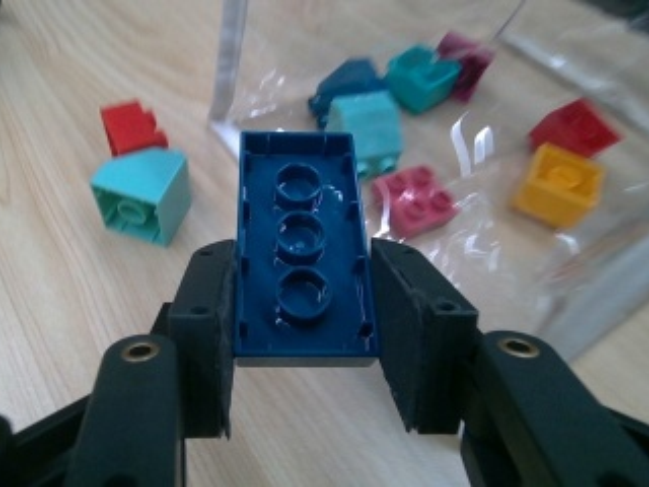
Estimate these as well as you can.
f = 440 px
the teal brick at x=140, y=183 depth value: 7 in
